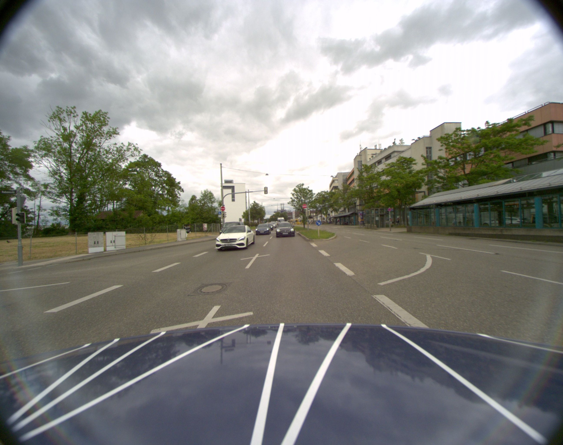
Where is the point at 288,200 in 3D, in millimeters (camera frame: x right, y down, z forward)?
(892, -3860, 32213)

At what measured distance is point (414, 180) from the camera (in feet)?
102

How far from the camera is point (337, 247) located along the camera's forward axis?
33.6 ft

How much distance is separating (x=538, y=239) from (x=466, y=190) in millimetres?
8778

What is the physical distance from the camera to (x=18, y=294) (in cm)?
538

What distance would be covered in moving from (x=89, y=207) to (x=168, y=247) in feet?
65.3

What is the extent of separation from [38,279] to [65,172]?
25625 millimetres

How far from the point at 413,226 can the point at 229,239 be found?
2138 cm

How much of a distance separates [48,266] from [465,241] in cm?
2421

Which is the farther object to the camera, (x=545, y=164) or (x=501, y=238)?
(x=545, y=164)

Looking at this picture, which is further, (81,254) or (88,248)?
(88,248)

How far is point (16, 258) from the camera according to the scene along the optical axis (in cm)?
1307

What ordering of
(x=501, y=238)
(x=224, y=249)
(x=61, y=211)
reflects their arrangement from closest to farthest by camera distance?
(x=224, y=249) < (x=501, y=238) < (x=61, y=211)

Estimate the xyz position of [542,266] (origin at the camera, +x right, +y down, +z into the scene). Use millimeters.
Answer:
(7838, 1250, 5970)

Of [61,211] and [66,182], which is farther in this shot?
[66,182]

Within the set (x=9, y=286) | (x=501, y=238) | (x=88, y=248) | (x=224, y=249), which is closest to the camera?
(x=9, y=286)

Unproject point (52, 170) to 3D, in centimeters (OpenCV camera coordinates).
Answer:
(-2867, -673, 2461)

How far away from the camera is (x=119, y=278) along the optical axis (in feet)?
21.7

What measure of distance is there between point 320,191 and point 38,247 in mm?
70819

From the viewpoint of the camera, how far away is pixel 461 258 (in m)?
7.21

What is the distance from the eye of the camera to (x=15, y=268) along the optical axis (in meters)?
10.6

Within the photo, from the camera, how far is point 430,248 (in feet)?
31.2

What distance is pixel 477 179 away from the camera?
2638cm
